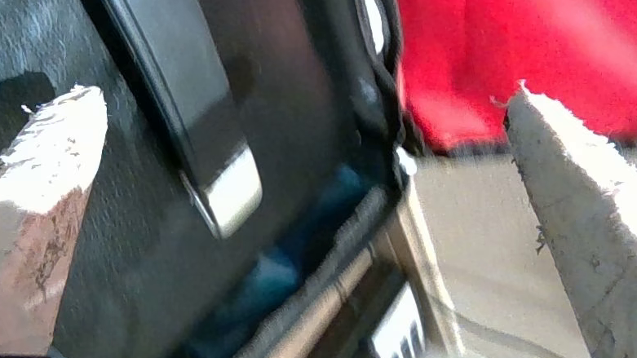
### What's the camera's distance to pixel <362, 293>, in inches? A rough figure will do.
25 inches

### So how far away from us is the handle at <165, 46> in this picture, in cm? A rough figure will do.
17 centimeters

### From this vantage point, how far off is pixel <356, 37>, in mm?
251 millimeters

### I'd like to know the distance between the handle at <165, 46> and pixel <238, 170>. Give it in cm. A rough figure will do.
6 centimeters

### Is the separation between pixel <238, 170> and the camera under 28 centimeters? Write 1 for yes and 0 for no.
1

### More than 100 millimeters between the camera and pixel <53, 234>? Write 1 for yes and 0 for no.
0

